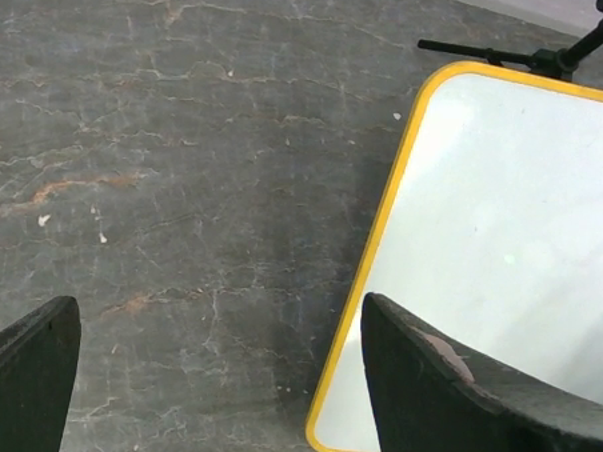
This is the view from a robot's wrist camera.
Does the whiteboard at (575, 236) lie on the left-hand or right-hand side of the gripper? Answer: Right
If the gripper moves 70 mm in the direction it points, is it still short of the whiteboard at (575, 236), or not? Return a boolean. Answer: True
